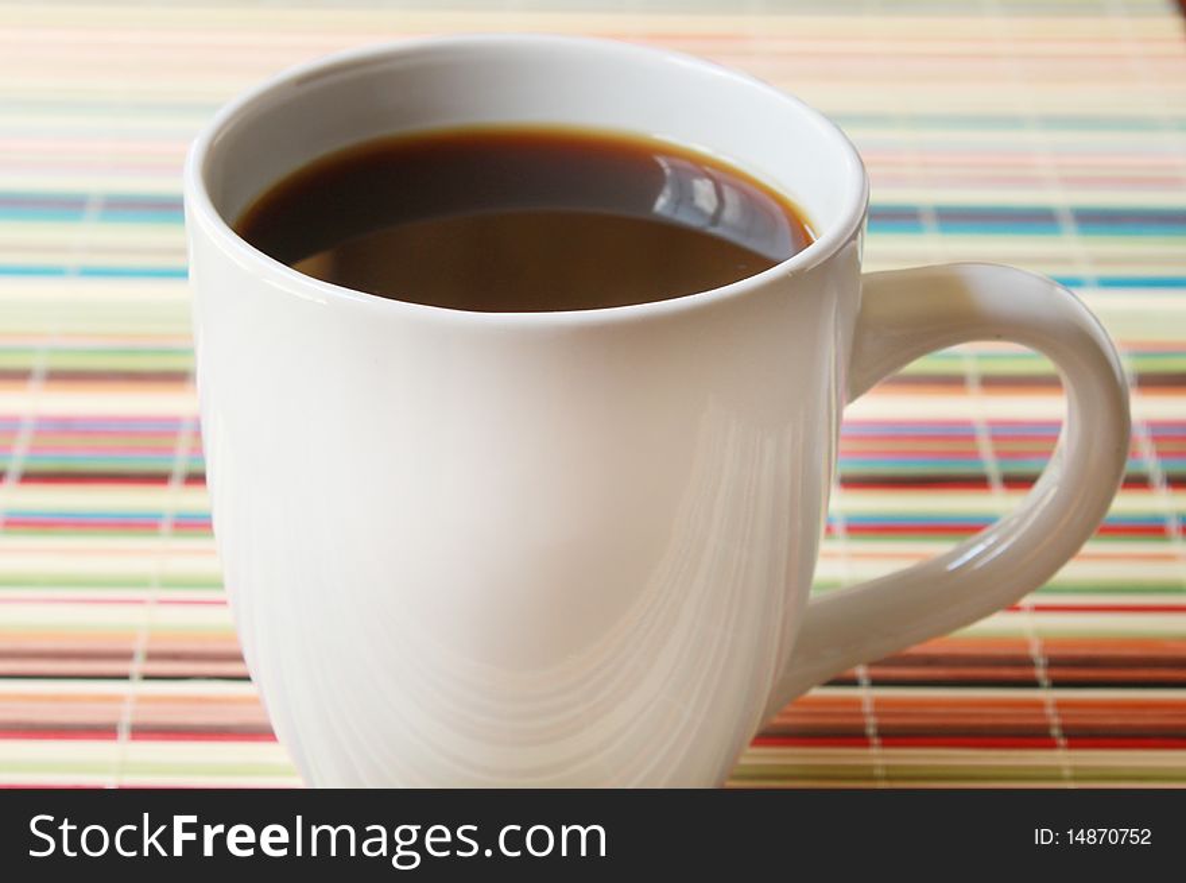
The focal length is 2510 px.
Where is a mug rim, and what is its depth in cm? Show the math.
Location: (599, 314)
Edges: (189, 169), (868, 201)
Size in pixels = sqrt((868 - 189)**2 + (201 - 169)**2) = 680 px
Actual size ~ 8.6 cm
Distance from the camera = focal length * actual size / size in pixels = 2510 * 8.6 / 680 = 31.7 cm
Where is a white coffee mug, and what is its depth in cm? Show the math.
Location: (582, 448)
Edges: (205, 441), (1121, 454)
Size in pixels = sqrt((1121 - 205)**2 + (454 - 441)**2) = 916 px
Actual size ~ 11.8 cm
Distance from the camera = focal length * actual size / size in pixels = 2510 * 11.8 / 916 = 32.3 cm
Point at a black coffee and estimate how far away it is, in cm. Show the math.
Location: (524, 221)
Edges: (241, 217), (807, 229)
Size in pixels = sqrt((807 - 241)**2 + (229 - 217)**2) = 566 px
Actual size ~ 8.0 cm
Distance from the camera = focal length * actual size / size in pixels = 2510 * 8.0 / 566 = 35.5 cm
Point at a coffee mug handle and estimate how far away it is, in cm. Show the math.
Location: (1022, 531)
Edges: (767, 717), (1050, 281)
Size in pixels = sqrt((1050 - 767)**2 + (717 - 281)**2) = 520 px
Actual size ~ 7.2 cm
Distance from the camera = focal length * actual size / size in pixels = 2510 * 7.2 / 520 = 34.8 cm
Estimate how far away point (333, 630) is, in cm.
32.4
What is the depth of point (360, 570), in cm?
31.5
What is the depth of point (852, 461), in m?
0.449
